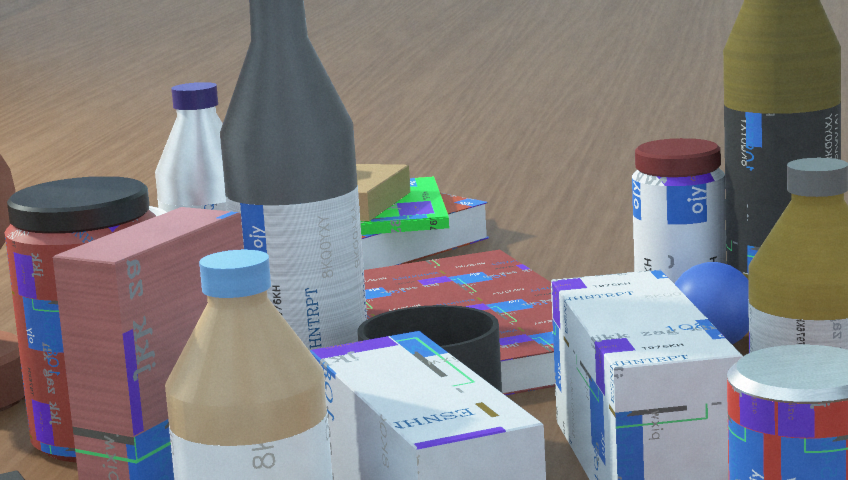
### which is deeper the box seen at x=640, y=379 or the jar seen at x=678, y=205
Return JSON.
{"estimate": "jar"}

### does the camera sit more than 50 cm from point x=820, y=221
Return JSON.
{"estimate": true}

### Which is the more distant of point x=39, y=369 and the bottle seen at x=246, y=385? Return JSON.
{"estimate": "point x=39, y=369"}

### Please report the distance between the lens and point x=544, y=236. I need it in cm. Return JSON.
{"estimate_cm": 147.3}

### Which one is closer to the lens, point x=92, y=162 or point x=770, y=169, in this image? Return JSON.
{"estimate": "point x=770, y=169"}

